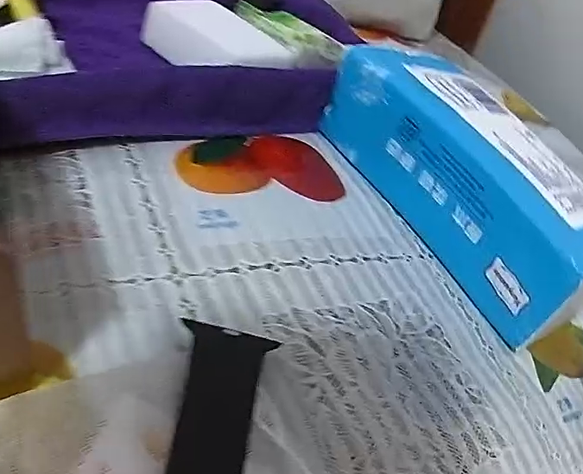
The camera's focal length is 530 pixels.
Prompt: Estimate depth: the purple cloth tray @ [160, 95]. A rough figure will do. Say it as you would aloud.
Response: twenty-three centimetres

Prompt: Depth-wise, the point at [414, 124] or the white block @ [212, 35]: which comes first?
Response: the point at [414, 124]

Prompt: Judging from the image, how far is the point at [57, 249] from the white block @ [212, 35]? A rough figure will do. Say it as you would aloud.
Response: sixteen centimetres

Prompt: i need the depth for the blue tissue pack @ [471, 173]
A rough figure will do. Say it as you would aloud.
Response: twenty-two centimetres

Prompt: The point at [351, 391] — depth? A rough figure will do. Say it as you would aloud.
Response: seventeen centimetres

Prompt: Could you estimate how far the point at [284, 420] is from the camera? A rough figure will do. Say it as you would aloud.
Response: sixteen centimetres

